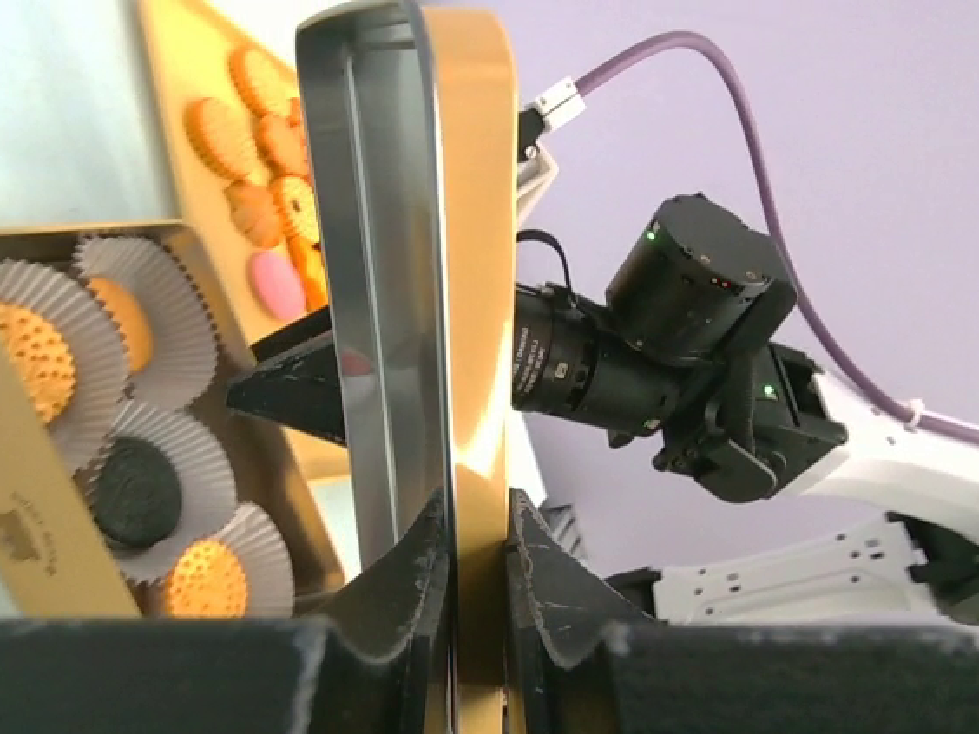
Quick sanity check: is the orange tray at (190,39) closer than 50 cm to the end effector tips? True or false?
true
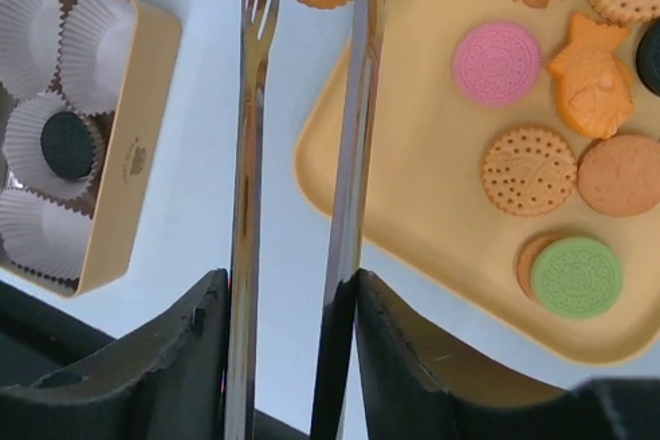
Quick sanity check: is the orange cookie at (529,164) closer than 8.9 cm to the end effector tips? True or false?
false
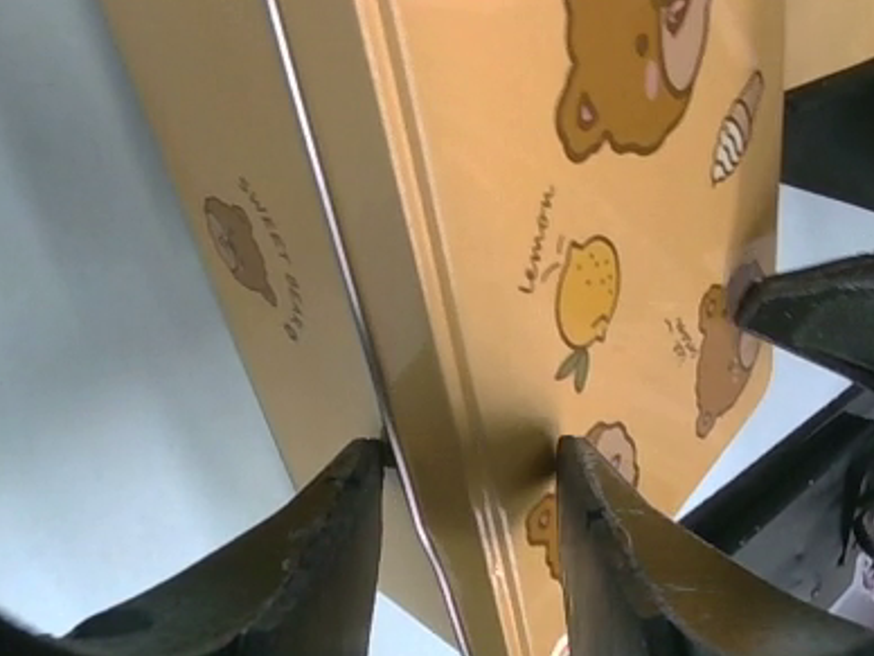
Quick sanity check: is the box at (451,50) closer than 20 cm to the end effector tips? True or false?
true
